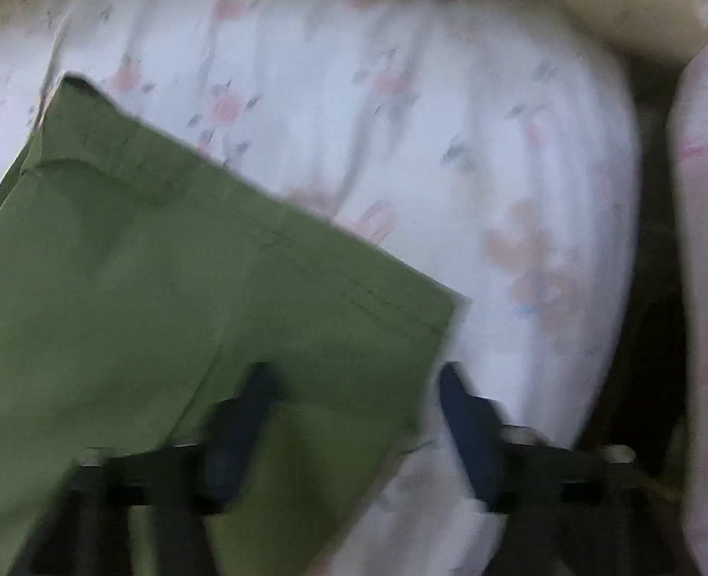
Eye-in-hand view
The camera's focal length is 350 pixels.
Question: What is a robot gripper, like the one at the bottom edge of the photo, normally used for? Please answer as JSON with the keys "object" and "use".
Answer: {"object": "gripper", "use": "grasping and moving objects"}

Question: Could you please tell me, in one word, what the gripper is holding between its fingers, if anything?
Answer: Nothing

Question: Please determine how far apart the spot at pixel column 362, row 436 and the spot at column 424, row 121 are. Tell me briefly.
Answer: Straight line: 147 millimeters.

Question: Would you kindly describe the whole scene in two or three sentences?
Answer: A piece of green material with a stitched or creased edge lies over a white fabric surface printed with small pinkish flowers. Two dark gripper fingers reach in from the bottom of the view, and a dark gap is visible at the right. The image is somewhat blurry.

Question: Under 300 millimeters from the camera, the spot at column 424, row 121? Write 1 for yes and 0 for no.
Answer: 1

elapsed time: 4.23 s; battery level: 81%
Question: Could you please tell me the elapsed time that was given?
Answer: The elapsed time given is 4.23 s.

